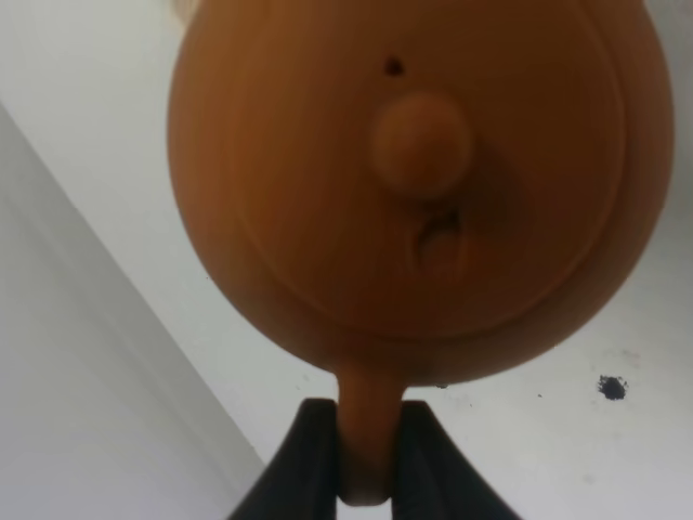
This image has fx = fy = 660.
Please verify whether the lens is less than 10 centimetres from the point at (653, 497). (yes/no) No
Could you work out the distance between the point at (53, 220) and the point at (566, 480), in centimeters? About 35.6 centimetres
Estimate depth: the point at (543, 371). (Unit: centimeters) About 22.8 centimetres
